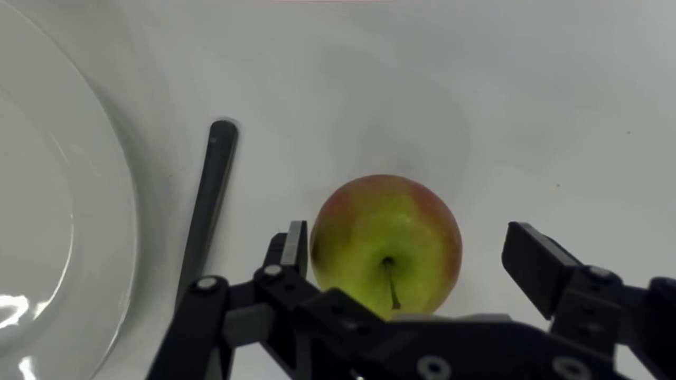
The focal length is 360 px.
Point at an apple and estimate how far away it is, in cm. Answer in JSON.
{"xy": [386, 244], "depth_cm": 14.1}
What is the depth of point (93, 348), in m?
0.194
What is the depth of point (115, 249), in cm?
18.7
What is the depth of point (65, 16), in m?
0.194
